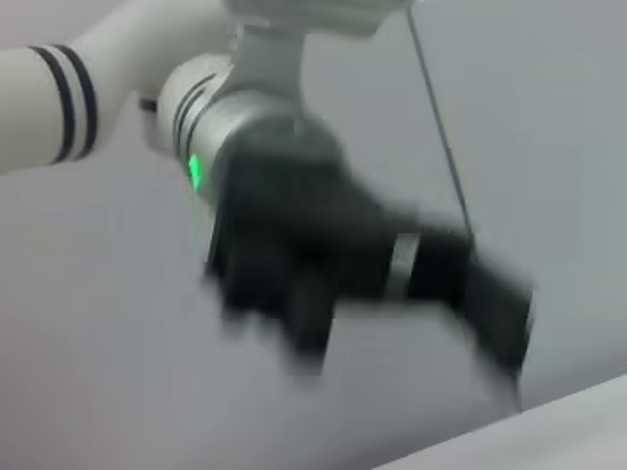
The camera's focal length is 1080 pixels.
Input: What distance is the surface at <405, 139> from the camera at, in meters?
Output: 0.840 meters
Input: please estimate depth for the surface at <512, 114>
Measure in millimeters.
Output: 842 millimeters
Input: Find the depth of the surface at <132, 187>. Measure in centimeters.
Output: 82.9 centimeters
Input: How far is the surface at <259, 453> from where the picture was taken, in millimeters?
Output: 859 millimeters
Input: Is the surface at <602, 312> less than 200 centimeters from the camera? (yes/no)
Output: Yes
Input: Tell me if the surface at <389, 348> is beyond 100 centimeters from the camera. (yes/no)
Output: No
